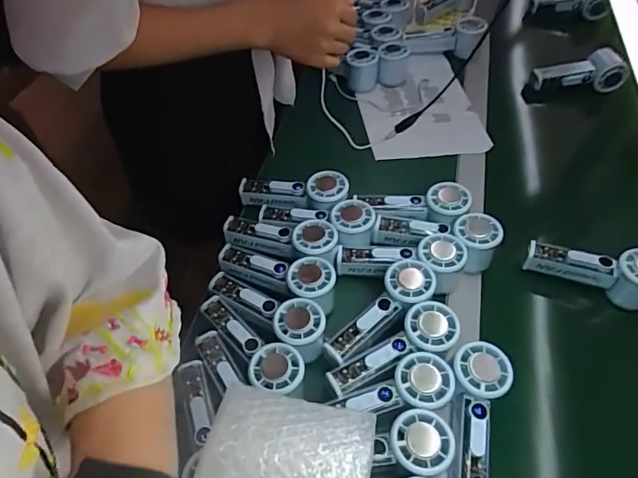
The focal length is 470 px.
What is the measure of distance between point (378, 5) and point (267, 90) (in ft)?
1.439

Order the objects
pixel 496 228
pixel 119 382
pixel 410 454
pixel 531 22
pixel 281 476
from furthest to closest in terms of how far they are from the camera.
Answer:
pixel 531 22, pixel 496 228, pixel 410 454, pixel 281 476, pixel 119 382

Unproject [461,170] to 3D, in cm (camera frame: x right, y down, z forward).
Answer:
(22.7, -11.0, 77.6)

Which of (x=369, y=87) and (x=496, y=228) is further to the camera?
(x=369, y=87)

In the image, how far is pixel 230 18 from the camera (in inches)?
19.15

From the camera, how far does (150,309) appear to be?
0.802 ft

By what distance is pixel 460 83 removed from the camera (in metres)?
0.850

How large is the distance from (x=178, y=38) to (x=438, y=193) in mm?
379

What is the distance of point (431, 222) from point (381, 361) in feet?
0.691

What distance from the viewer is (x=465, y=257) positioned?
1.903 feet

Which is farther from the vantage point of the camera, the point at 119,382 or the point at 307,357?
the point at 307,357

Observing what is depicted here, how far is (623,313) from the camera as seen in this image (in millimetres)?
661

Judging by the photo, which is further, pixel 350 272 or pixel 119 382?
pixel 350 272

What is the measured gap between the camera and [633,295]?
61.4 cm

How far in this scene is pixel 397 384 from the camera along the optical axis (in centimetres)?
48.4

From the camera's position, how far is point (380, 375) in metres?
0.499

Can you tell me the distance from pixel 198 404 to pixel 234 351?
67mm

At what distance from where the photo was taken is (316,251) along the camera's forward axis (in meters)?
0.575

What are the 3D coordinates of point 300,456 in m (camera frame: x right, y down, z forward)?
(-0.015, 0.169, 0.364)

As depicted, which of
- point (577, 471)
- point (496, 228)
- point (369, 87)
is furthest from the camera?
point (369, 87)

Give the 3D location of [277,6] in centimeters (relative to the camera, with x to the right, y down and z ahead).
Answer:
(-4.6, -25.4, 51.2)

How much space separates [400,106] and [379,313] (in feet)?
1.440

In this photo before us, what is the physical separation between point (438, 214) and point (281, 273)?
8.74 inches
